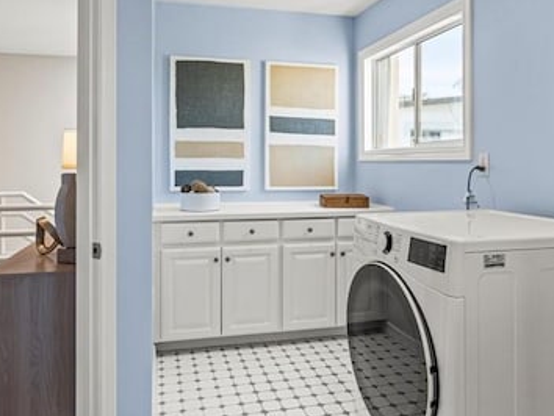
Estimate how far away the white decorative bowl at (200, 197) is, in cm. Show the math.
Endpoints: (180, 195), (220, 195)
Actual size ≈ 24.9 cm
Apparent size = 220 - 180 = 40 px
Focal length ≈ 480 px
Depth = focal length * actual size / apparent size = 480 * 24.9 / 40 = 298.8 cm
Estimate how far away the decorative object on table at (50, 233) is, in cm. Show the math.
Endpoints: (44, 216), (44, 255)
Actual size ≈ 17.1 cm
Apparent size = 255 - 216 = 39 px
Depth = focal length * actual size / apparent size = 480 * 17.1 / 39 = 210.5 cm
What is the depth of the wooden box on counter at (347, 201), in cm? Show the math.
Endpoints: (318, 200), (370, 201)
Actual size ≈ 35.2 cm
Apparent size = sqrt((370 - 318)^2 + (201 - 200)^2) = 52 px
Depth = focal length * actual size / apparent size = 480 * 35.2 / 52 = 324.9 cm
